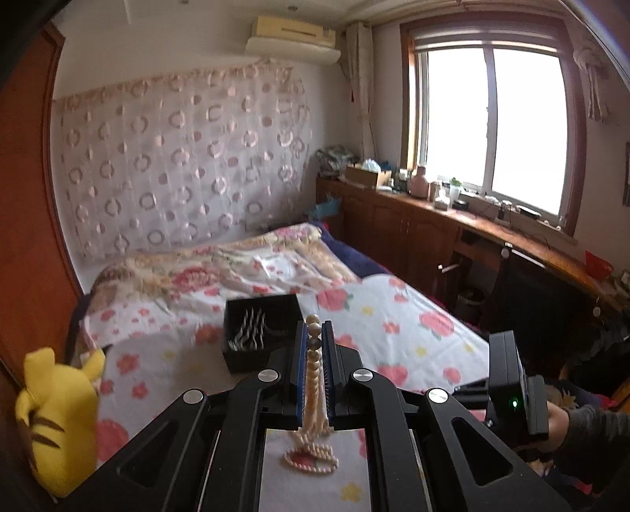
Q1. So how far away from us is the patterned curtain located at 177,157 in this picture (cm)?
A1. 156.4cm

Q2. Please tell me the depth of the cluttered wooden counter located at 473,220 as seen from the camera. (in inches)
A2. 48.2in

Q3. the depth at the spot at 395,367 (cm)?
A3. 35.1cm

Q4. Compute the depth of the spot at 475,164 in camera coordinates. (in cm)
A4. 143.6cm

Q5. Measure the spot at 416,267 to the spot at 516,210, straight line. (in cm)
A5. 83.3cm

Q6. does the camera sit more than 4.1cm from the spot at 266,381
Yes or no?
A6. yes

